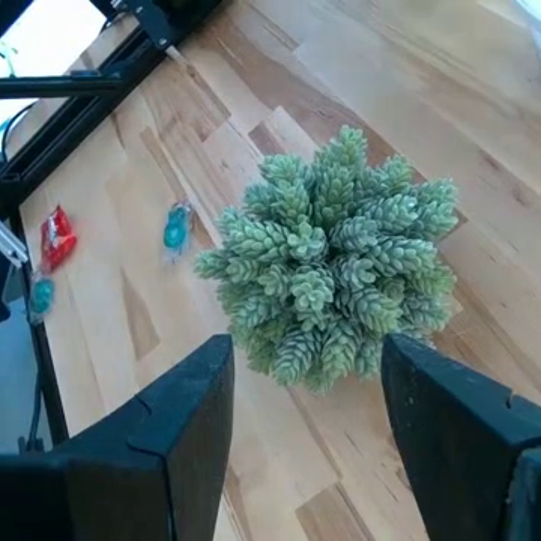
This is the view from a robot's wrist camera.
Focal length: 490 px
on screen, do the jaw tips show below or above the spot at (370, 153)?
Below.
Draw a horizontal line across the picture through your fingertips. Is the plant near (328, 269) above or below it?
Above.
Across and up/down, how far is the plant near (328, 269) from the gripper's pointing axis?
Right 2.0 centimeters / down 3.2 centimeters.
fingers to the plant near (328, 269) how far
Approximately 14.5 centimeters.
